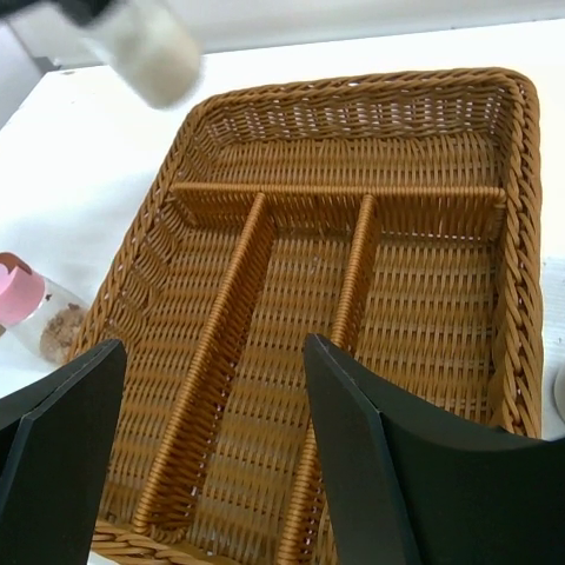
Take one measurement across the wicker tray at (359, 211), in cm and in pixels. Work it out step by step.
Actual size ~ 29.6 cm
Edges: (84, 321), (539, 314)
Size in the image = sqrt((539 - 84)**2 + (321 - 314)**2) = 455 px
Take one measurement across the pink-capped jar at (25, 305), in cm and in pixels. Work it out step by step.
Actual size ~ 5.1 cm
Edges: (9, 331), (45, 277)
Size in the image = sqrt((45 - 9)**2 + (331 - 277)**2) = 65 px
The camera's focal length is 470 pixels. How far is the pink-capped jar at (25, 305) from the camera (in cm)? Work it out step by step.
Depth = focal length * actual size / size in the image = 470 * 5.1 / 65 = 36.9 cm
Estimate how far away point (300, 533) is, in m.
0.234
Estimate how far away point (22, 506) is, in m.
0.077
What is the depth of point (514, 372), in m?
0.241
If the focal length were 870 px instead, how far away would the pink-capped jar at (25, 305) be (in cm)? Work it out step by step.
Depth = focal length * actual size / size in the image = 870 * 5.1 / 65 = 68.3 cm
